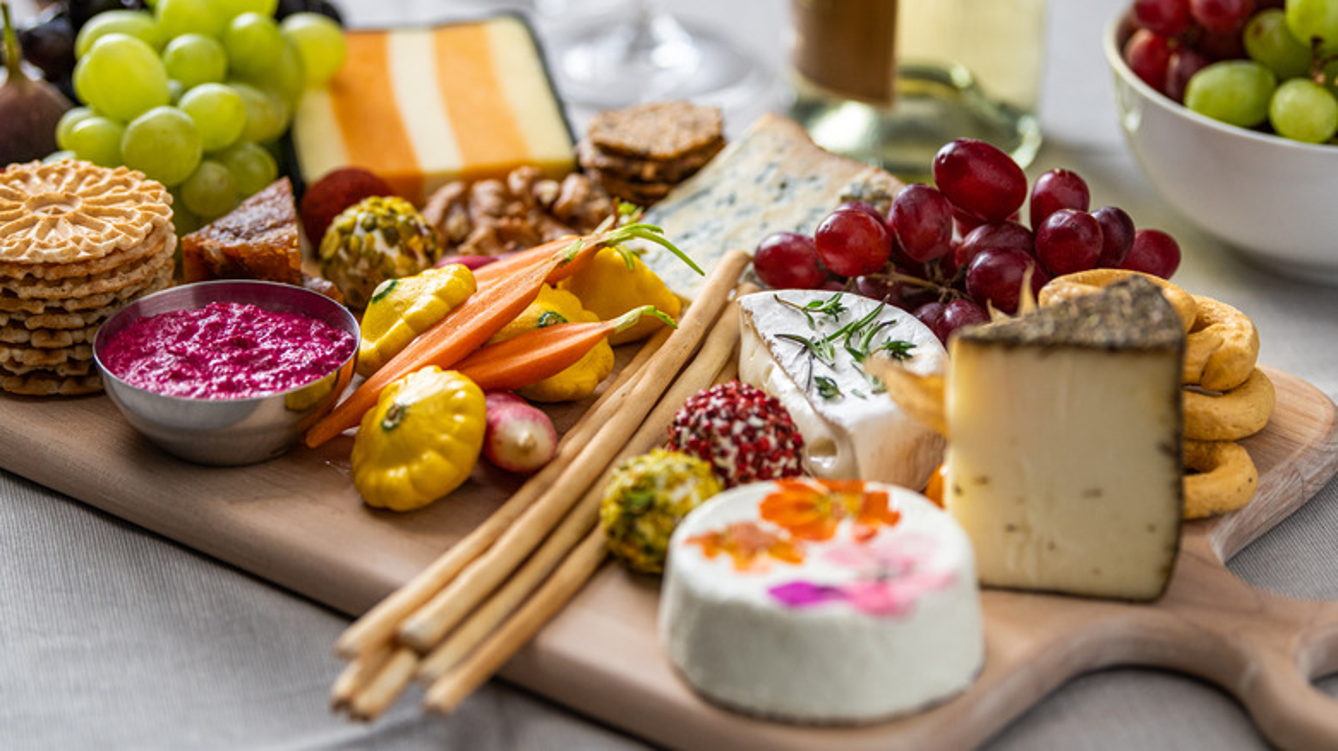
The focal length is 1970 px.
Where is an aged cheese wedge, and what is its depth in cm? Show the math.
Position in the image: (1071, 444)
Edge pixels: (1064, 592), (1081, 297)
Apparent size = √((1081 − 1064)² + (592 − 297)²) = 295 px
Real size ≈ 6.6 cm
Distance = focal length × real size / apparent size = 1970 × 6.6 / 295 = 44.1 cm
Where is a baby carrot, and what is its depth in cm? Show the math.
Position in the image: (477, 321)
Edge pixels: (306, 434), (649, 225)
Apparent size = √((649 − 306)² + (434 − 225)²) = 402 px
Real size ≈ 10.9 cm
Distance = focal length × real size / apparent size = 1970 × 10.9 / 402 = 53.4 cm
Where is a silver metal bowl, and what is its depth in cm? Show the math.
Position in the image: (227, 415)
Edge pixels: (114, 402), (354, 357)
Apparent size = √((354 − 114)² + (402 − 357)²) = 244 px
Real size ≈ 6.2 cm
Distance = focal length × real size / apparent size = 1970 × 6.2 / 244 = 50.1 cm
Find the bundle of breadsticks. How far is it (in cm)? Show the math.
Position in the image: (534, 530)
Edge pixels: (362, 719), (747, 256)
Apparent size = √((747 − 362)² + (719 − 256)²) = 602 px
Real size ≈ 14.1 cm
Distance = focal length × real size / apparent size = 1970 × 14.1 / 602 = 46.1 cm
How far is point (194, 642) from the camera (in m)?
0.47
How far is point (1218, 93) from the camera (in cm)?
60.0
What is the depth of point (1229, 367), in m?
0.50
